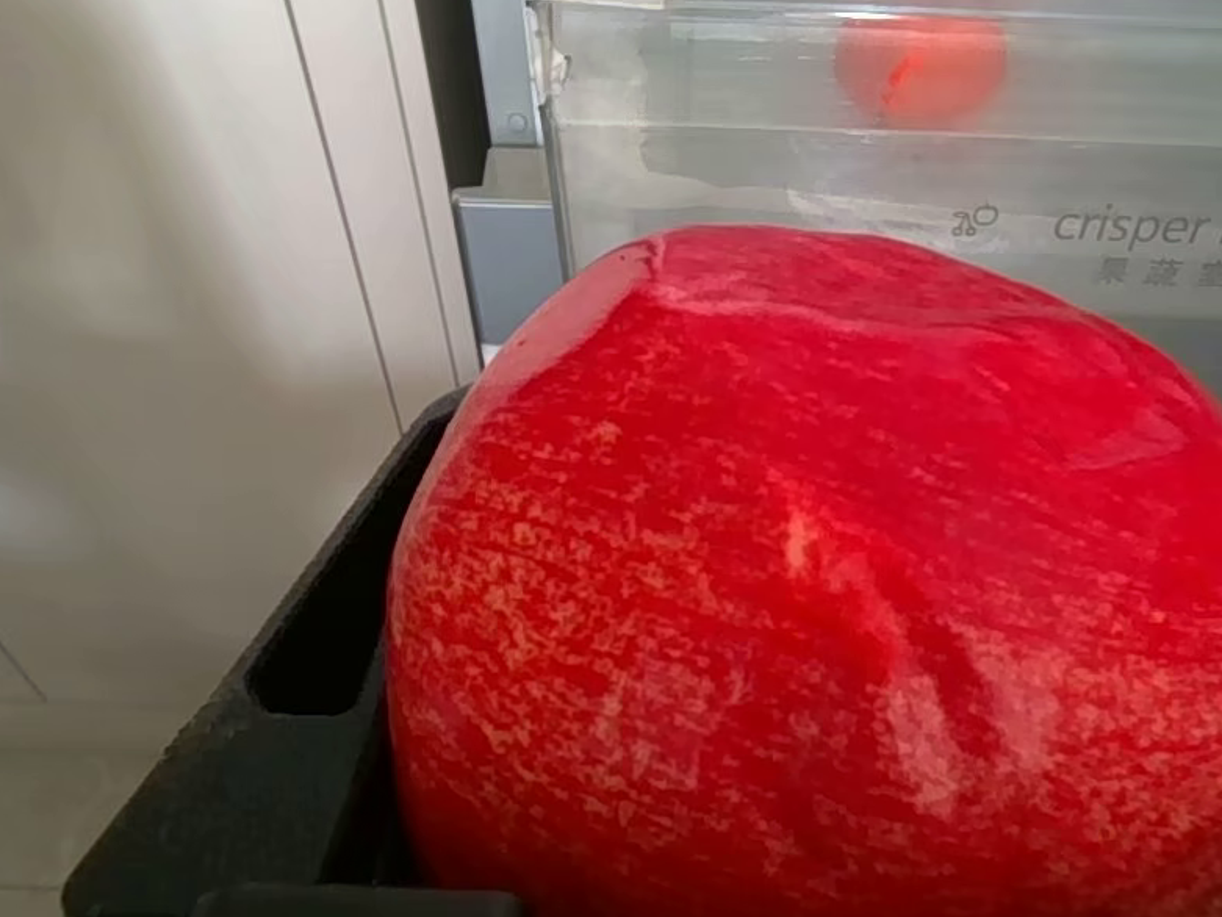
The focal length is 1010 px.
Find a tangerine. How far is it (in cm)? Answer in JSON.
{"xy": [919, 66], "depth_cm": 32.7}
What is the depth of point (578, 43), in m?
0.32
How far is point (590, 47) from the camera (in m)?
0.32
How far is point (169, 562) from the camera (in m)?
0.90
